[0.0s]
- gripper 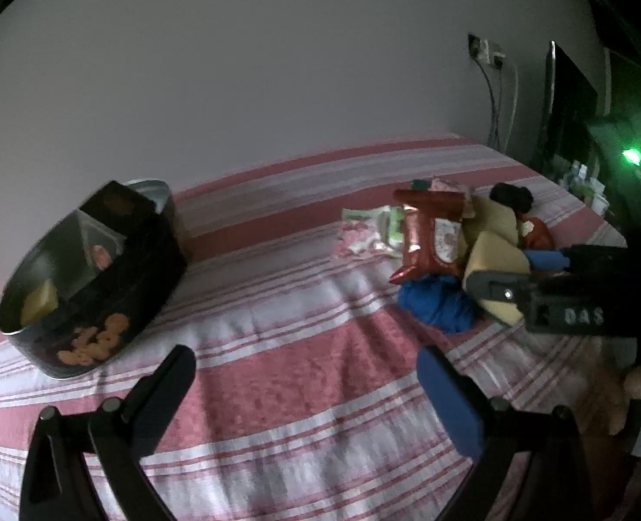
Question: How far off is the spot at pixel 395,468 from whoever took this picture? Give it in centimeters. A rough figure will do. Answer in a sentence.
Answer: The spot at pixel 395,468 lies at roughly 11 centimeters from the camera.

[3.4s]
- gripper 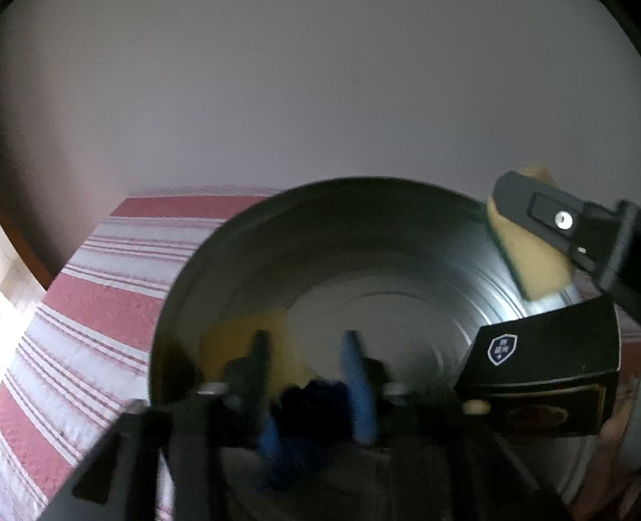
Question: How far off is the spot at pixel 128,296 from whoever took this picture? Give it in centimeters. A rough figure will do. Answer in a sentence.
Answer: Relative to the camera, the spot at pixel 128,296 sits at a depth of 21 centimeters.

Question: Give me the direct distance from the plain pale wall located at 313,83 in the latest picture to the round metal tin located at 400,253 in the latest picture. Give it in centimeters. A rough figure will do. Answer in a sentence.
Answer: A straight line from the plain pale wall located at 313,83 in the latest picture to the round metal tin located at 400,253 in the latest picture would be 21 centimeters long.

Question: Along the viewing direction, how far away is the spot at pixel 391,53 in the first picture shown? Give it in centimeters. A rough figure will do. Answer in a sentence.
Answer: The distance from the camera to the spot at pixel 391,53 in the first picture shown comes out to 46 centimeters.

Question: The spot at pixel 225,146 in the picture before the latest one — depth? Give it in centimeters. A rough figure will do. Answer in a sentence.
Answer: The depth of the spot at pixel 225,146 in the picture before the latest one is 45 centimeters.

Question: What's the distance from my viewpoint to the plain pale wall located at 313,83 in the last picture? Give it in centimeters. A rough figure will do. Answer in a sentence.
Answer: The plain pale wall located at 313,83 in the last picture lies at roughly 26 centimeters from the camera.

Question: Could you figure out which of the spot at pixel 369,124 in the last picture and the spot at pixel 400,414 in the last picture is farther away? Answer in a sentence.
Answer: When the spot at pixel 369,124 in the last picture and the spot at pixel 400,414 in the last picture are compared by camera distance, the farther is the spot at pixel 369,124 in the last picture.

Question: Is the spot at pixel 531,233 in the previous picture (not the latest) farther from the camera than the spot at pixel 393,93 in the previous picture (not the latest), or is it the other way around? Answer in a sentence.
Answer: Of the spot at pixel 531,233 in the previous picture (not the latest) and the spot at pixel 393,93 in the previous picture (not the latest), the camera is farther from the spot at pixel 393,93 in the previous picture (not the latest).

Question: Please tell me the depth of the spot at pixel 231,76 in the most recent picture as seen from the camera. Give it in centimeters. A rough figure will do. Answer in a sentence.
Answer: From the lens, the spot at pixel 231,76 in the most recent picture is about 25 centimeters away.

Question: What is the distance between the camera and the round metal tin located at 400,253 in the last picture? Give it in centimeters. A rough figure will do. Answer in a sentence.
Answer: From the lens, the round metal tin located at 400,253 in the last picture is about 21 centimeters away.

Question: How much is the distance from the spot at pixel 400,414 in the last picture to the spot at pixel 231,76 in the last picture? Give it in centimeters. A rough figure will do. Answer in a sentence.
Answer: In the real scene, the spot at pixel 400,414 in the last picture and the spot at pixel 231,76 in the last picture are separated by 35 centimeters, point to point.

